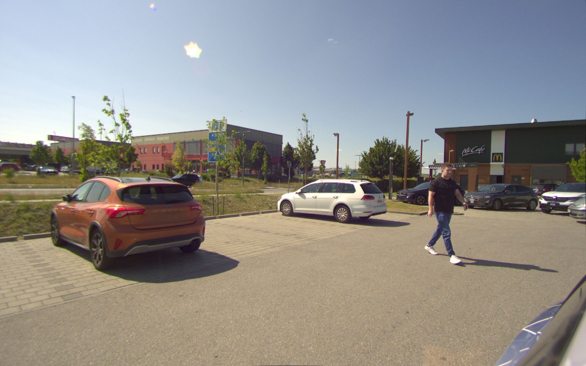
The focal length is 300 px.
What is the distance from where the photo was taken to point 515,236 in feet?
26.0

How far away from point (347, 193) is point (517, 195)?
12025 millimetres

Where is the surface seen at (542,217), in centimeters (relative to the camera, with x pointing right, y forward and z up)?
(1070, 1278, -156)

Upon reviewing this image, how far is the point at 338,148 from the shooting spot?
3108 cm

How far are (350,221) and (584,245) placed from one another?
598cm

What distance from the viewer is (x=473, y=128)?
1741 inches

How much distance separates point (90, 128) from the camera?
1453 inches

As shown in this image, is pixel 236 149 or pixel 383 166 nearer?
pixel 383 166

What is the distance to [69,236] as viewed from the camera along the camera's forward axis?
615cm

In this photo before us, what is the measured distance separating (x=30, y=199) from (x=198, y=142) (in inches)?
2426

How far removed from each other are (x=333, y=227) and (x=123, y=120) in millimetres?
10071

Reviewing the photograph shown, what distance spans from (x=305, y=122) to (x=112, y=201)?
1886 centimetres

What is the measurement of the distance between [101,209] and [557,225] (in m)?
13.4

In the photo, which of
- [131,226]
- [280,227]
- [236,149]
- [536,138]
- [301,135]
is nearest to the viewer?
[131,226]

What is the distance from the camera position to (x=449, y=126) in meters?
46.0

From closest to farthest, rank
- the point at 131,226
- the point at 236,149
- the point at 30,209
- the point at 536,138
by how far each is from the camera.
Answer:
the point at 131,226 < the point at 30,209 < the point at 536,138 < the point at 236,149

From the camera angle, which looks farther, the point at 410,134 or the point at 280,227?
the point at 410,134

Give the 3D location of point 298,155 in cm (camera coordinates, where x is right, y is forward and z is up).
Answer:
(76, 2311, 178)

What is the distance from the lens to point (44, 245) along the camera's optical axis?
21.9 feet

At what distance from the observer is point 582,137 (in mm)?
39016

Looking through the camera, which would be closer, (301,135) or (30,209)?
(30,209)

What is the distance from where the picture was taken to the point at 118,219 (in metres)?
4.73

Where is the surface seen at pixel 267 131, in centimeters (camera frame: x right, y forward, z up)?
(-542, 7748, 1169)
